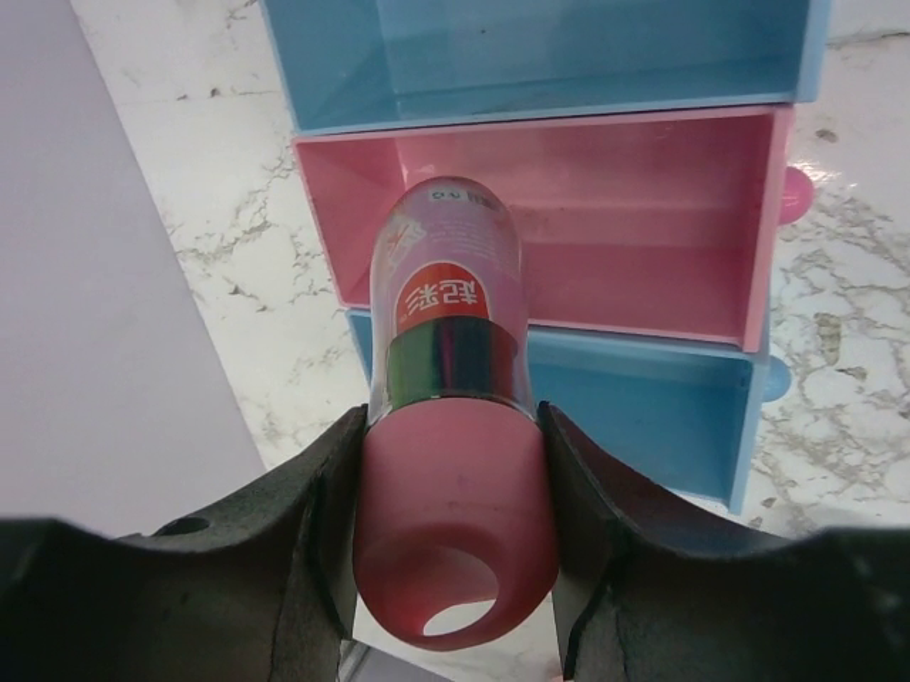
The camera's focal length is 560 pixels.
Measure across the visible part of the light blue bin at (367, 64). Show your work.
Physical size ~ 16.6 cm
Edge pixels: (280, 66), (819, 66)
Apparent size = 819 - 280 = 539 px
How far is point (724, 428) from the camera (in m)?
0.246
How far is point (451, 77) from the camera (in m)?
0.241
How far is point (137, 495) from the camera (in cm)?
39.9
